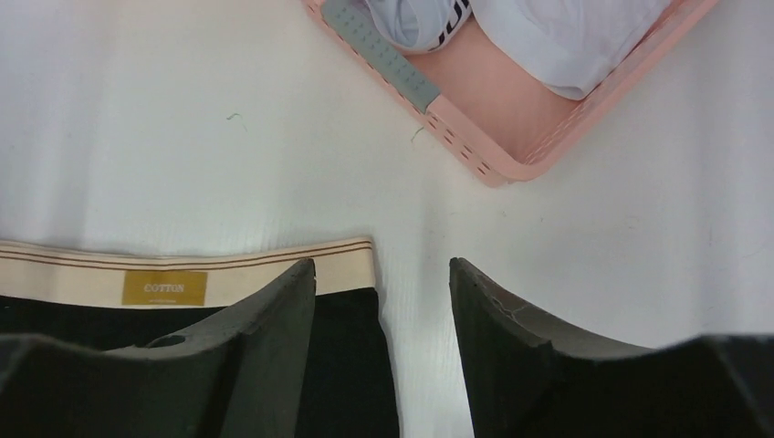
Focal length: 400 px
Could a parallel gripper set to 1 cm close around the gold label? True or false? -> false
distance camera the gold label
[centimeters] Number only. -> 26.6
I'm curious how long the gold label is. [centimeters] Number only. -> 5.8
Compute the depth of the underwear at (103, 301) in camera coordinates. [centimeters] Number only. -> 26.7
